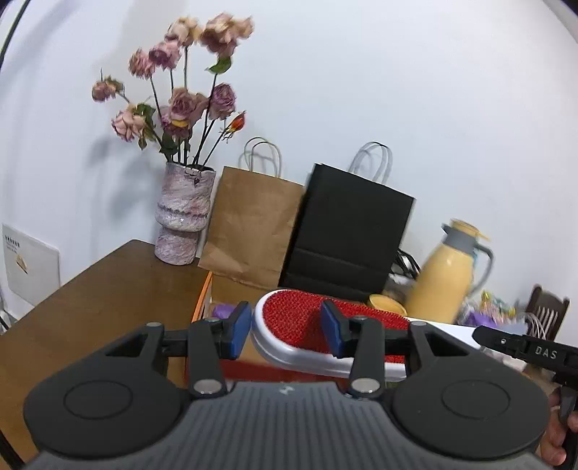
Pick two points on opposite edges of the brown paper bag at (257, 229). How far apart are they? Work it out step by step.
True span ≈ 20.3 cm
Edge pixels: (211, 216), (289, 239)
Span in the image = √((289 − 211)² + (239 − 216)²) = 81 px
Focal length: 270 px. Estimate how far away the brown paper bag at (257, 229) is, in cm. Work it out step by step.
Depth = focal length × true span / span in the image = 270 × 20.3 / 81 = 67.7 cm
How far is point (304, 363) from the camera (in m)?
0.128
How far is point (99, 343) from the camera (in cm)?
30.0
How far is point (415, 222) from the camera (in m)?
0.731
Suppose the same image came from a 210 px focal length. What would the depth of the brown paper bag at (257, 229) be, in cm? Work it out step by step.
Depth = focal length × true span / span in the image = 210 × 20.3 / 81 = 52.6 cm
